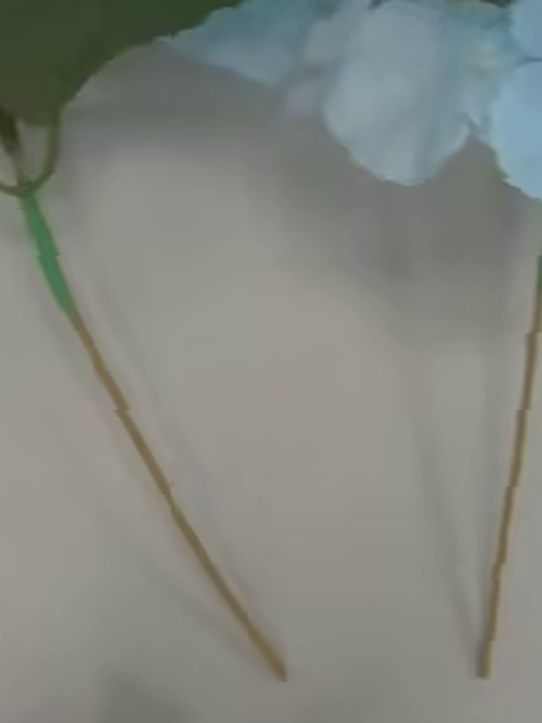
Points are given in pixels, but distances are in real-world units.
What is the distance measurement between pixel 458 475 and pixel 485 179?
0.095 metres

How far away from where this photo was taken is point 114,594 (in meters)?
0.275

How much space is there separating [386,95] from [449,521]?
159 millimetres

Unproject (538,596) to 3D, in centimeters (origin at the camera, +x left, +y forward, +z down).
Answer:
(-9.0, 33.7, 7.9)

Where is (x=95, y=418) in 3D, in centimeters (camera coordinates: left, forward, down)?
(4.9, 26.2, 1.5)

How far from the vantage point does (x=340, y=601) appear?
306 millimetres

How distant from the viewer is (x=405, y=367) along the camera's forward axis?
29.9 centimetres

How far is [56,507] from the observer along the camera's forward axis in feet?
0.862

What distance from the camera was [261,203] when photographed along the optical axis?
0.268 meters

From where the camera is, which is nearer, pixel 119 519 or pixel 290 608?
pixel 119 519

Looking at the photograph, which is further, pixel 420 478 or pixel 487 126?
pixel 420 478

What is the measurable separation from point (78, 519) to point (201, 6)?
0.142 m

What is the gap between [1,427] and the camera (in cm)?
25.2

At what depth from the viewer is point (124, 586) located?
275 millimetres

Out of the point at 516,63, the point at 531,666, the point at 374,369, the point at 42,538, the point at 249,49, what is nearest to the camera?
the point at 516,63

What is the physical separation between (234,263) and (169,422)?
49mm

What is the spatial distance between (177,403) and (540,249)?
130 millimetres

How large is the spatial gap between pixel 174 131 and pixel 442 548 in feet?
0.525

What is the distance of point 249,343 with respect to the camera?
0.276 metres

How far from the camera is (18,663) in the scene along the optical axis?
0.267m

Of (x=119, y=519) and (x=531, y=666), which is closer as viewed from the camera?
(x=119, y=519)

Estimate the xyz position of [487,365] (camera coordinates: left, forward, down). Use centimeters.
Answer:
(-6.9, 31.1, 0.0)

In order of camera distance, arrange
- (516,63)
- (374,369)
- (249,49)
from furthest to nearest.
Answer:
(374,369) > (249,49) > (516,63)
